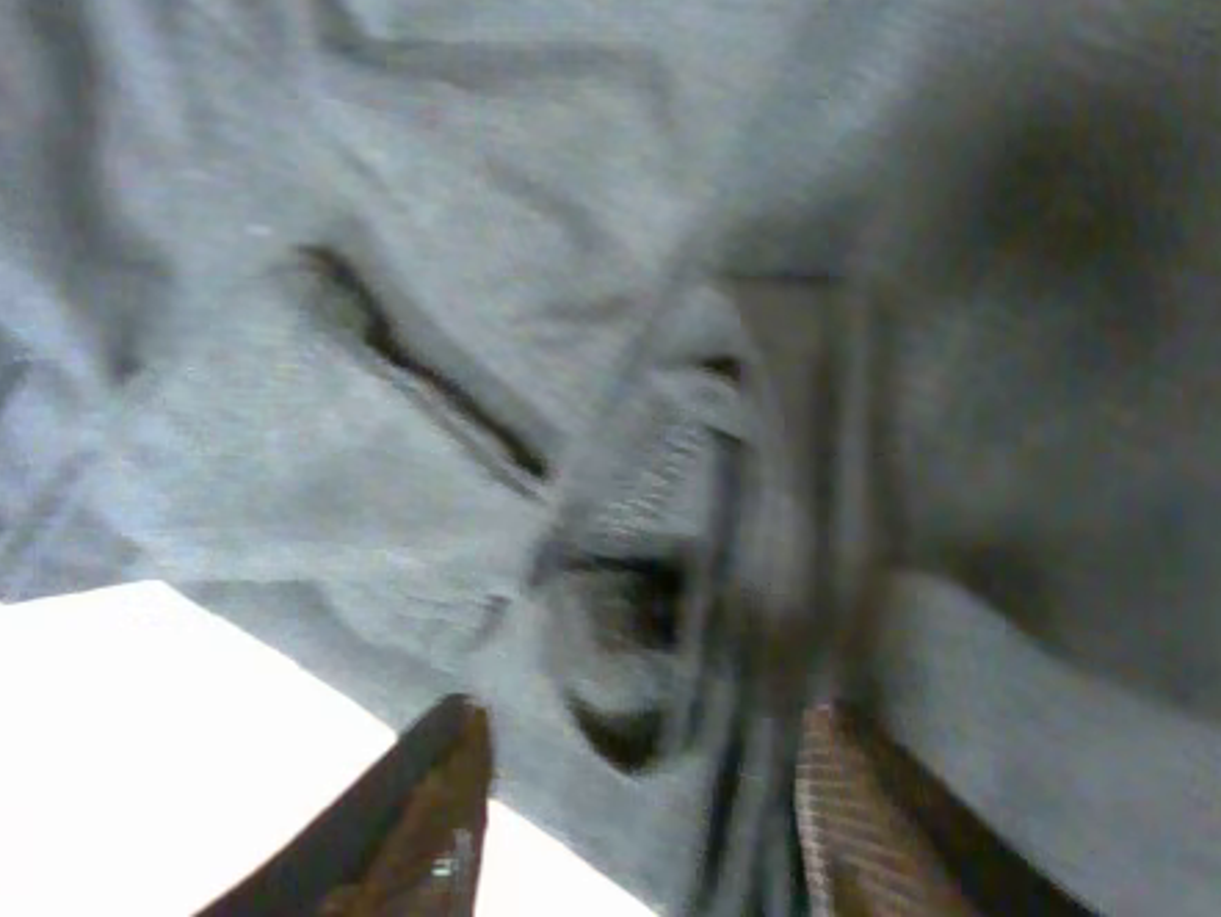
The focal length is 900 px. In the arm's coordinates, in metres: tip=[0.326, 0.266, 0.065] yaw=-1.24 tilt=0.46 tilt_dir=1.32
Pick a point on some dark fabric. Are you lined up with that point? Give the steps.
Dark fabric: at (691, 321)
Where the gripper would land: (778, 573)
Gap right in the picture ≈ -0.018 m
Gap up in the picture ≈ 0.040 m
Picture right, in the arm's axes = (cos(yaw), sin(yaw)) = (cos(-1.24), sin(-1.24)) = (0.325, -0.946)
Picture up, in the arm's axes = (-sin(yaw), cos(yaw)) = (0.946, 0.325)
Move = gap right × picture right + gap up × picture up = -0.018 × (0.325, -0.946) + 0.040 × (0.946, 0.325) = (0.032, 0.030) m
Target = tip + move = (0.326, 0.266) + (0.032, 0.030) = (0.358, 0.296) m
Length of the move = √(0.032² + 0.030²) = 0.044 m
Lined up (within 0.02 m)? 0.044 ≥ 0.02, so no
